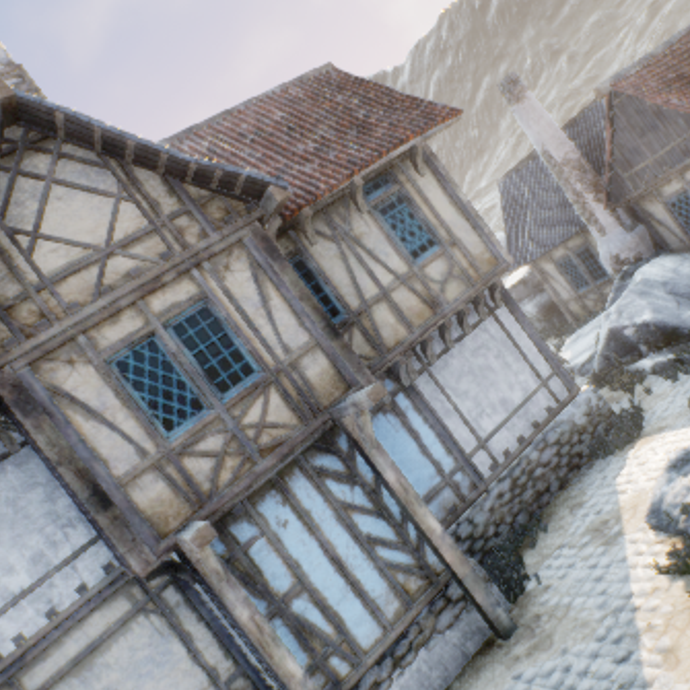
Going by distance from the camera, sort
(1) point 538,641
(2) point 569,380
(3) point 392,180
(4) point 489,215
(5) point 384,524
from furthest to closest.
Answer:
1. (4) point 489,215
2. (2) point 569,380
3. (3) point 392,180
4. (5) point 384,524
5. (1) point 538,641

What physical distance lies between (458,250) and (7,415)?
26.2 feet

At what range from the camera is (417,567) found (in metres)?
9.70

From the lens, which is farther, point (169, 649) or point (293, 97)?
point (293, 97)

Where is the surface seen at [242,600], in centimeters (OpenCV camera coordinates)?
(-123, 312, 829)

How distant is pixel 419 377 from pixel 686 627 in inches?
242

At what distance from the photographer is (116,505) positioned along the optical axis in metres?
8.40

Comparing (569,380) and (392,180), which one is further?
(569,380)

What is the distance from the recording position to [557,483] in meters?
12.4

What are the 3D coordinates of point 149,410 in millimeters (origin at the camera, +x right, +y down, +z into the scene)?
(-2508, 841, 8781)

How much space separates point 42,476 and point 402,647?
588 cm

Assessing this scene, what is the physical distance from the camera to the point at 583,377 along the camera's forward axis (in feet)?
58.0

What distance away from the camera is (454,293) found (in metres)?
12.2

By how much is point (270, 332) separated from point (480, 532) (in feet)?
17.6

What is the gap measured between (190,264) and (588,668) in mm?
7232

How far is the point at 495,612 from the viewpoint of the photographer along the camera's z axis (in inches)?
369

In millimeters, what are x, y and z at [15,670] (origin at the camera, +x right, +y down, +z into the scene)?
(-4457, 4424, 9462)

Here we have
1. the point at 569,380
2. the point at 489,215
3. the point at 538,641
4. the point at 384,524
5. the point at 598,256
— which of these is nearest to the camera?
the point at 538,641

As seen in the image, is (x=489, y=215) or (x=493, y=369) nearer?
(x=493, y=369)

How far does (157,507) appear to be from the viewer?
28.0 feet

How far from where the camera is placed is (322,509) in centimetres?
944

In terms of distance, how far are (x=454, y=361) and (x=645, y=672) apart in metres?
6.51

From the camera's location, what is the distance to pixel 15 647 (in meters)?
9.58
